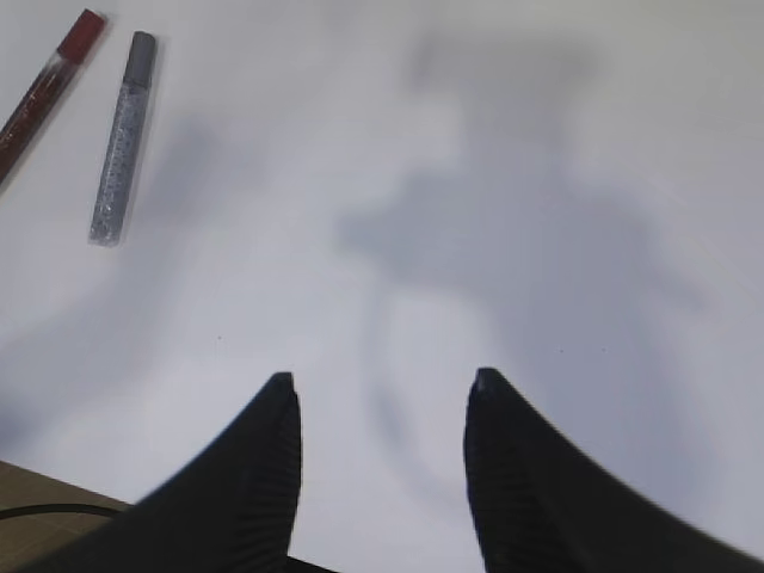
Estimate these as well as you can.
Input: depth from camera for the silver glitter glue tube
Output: Approximately 35.7cm.
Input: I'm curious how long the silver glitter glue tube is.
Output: I'd put the silver glitter glue tube at 13.4cm.
